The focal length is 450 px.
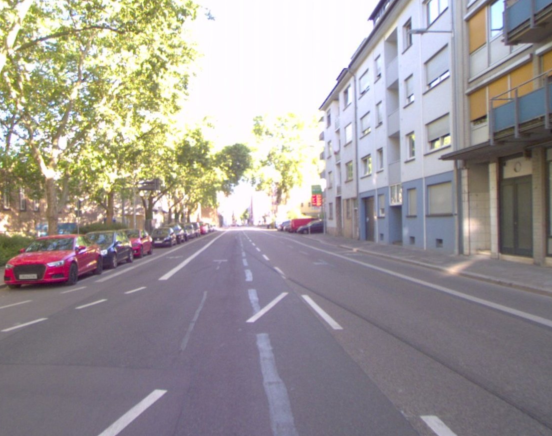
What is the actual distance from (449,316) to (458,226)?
415 inches

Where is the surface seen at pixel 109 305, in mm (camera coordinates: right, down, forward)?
(-3592, 1862, 9330)

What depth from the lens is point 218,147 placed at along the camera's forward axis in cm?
4984

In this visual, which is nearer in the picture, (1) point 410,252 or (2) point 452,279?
(2) point 452,279

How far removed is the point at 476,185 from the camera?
17.7 metres

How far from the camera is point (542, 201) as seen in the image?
13750 mm

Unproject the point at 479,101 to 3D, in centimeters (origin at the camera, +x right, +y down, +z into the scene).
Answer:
(710, -413, 1715)

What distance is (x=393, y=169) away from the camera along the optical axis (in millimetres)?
26281

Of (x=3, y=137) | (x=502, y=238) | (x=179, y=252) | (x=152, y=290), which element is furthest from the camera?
(x=3, y=137)

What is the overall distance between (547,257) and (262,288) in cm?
832

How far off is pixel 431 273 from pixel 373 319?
8.06m

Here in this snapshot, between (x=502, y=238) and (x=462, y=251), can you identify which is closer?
(x=502, y=238)

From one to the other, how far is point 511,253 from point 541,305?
6.29 m

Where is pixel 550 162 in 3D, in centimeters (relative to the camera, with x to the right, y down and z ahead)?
(750, -153, 1354)

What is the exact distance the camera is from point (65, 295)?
11102 mm

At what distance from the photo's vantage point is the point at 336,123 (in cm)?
4085

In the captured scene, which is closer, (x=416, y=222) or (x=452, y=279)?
(x=452, y=279)

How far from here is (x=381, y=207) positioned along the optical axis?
28.8 meters

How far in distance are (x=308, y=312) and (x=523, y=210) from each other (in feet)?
31.5

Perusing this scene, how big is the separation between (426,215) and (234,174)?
42580 mm

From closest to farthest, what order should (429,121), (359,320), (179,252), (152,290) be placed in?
1. (359,320)
2. (152,290)
3. (429,121)
4. (179,252)

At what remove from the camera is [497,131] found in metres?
13.3

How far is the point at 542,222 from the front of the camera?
13751 millimetres
